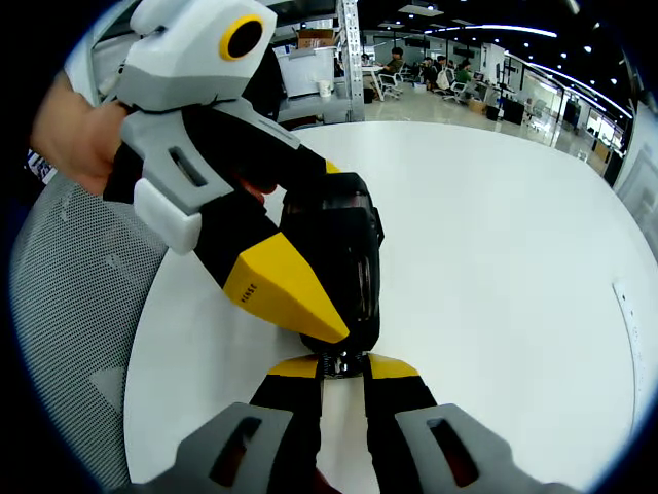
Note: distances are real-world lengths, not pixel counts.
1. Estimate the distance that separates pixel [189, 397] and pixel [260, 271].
Roughly 14.2 centimeters.
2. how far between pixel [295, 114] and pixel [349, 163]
The distance is about 71.3 centimeters.
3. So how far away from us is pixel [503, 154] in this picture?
Approximately 29.1 centimeters.
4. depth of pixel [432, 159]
Around 27.4 centimeters.
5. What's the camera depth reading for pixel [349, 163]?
I'd say 27.9 centimeters.
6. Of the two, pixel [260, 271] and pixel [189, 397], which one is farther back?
I think pixel [189, 397].
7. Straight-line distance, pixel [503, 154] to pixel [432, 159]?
roughly 18.0 centimeters
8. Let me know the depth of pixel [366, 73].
I'd estimate 344.6 centimeters.
